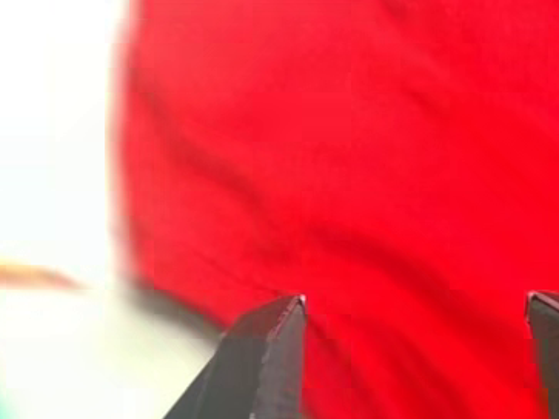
<question>Looking at this photo, is point column 354, row 13 or point column 368, row 250 farther from where the picture was taken?</question>
<answer>Point column 354, row 13</answer>
<question>dist point column 354, row 13 to point column 307, row 19? Use cm.</question>
<answer>2.3 cm</answer>
<question>Could you check which is nearer to the camera, point column 524, row 134 or point column 393, row 271?</question>
<answer>Point column 393, row 271</answer>
<question>Checking: how far is point column 498, row 142 from my camera right now? Use cm.</question>
<answer>22.6 cm</answer>
<question>Work out how far point column 307, row 19 is from the camera's viewpoint. Use cm.</question>
<answer>28.4 cm</answer>
<question>Any idea how far point column 498, row 142 is from point column 393, row 271? Use cm.</question>
<answer>8.0 cm</answer>
<question>Depth estimate for point column 498, row 70, please. Use cm.</question>
<answer>25.5 cm</answer>
